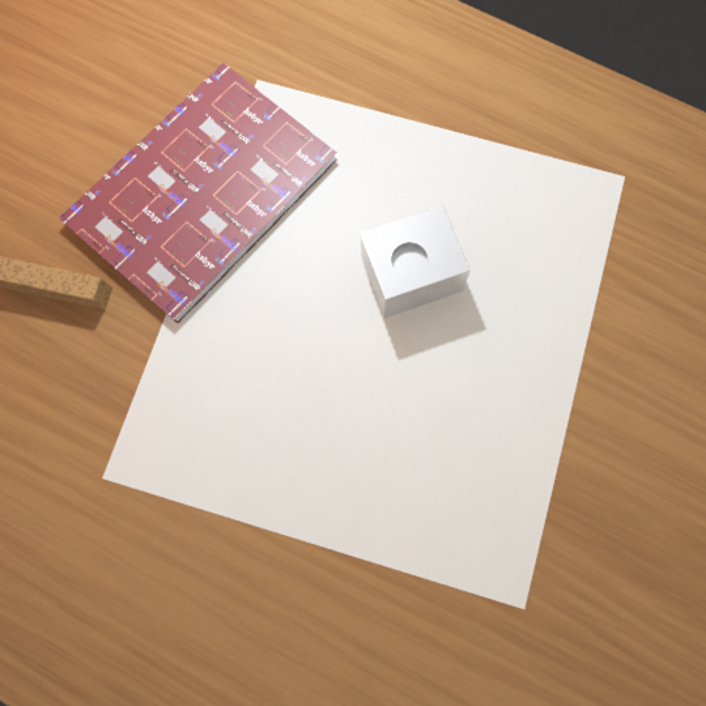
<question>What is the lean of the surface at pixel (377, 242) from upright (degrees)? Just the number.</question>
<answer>90</answer>
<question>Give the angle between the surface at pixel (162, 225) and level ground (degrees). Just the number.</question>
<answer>0</answer>
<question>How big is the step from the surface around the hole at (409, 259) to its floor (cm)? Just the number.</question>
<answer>0.9</answer>
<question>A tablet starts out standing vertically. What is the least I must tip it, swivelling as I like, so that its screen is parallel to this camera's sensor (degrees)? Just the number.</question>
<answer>76</answer>
